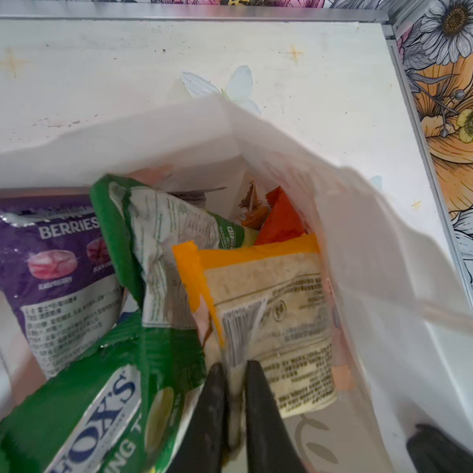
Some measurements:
Going by the hand-eye camera, the hand must shift toward the purple packet up.
Measured sideways from the fingers, the position of the purple packet is 8 cm left.
Ignoring sideways offset, the purple packet is ahead of the fingertips along the tool axis by 3 cm.
